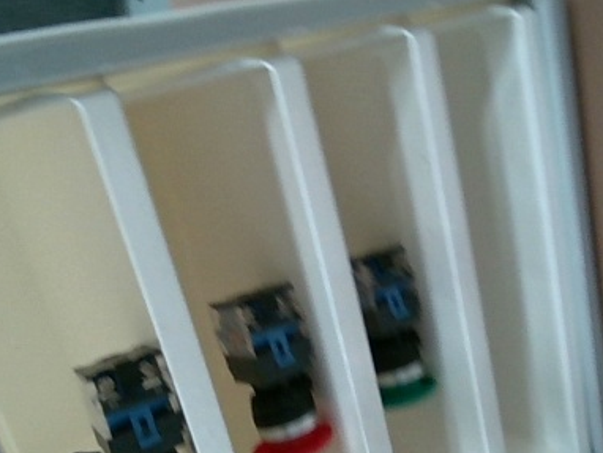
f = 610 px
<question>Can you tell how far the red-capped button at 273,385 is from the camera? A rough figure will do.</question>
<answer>Around 272 mm.</answer>
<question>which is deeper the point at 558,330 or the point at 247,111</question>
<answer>That's the point at 558,330.</answer>
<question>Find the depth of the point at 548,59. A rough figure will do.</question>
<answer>It's roughly 290 mm from the lens.</answer>
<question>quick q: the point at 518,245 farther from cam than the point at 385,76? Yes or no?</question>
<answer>Yes.</answer>
